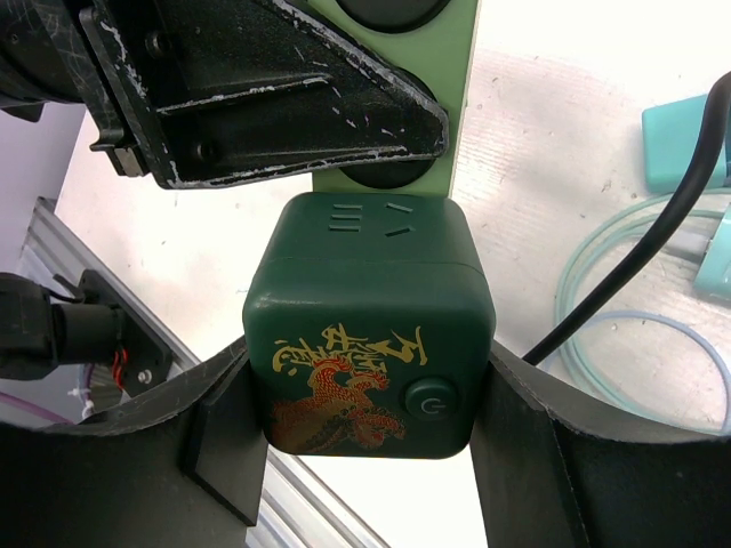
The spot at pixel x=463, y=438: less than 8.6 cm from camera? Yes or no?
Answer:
no
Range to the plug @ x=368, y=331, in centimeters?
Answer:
10 cm
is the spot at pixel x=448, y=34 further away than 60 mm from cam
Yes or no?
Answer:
yes
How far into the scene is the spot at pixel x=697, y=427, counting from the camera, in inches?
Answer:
9 in
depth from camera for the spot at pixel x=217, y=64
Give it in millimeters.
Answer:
122 mm
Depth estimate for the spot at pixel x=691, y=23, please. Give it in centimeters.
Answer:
23 cm
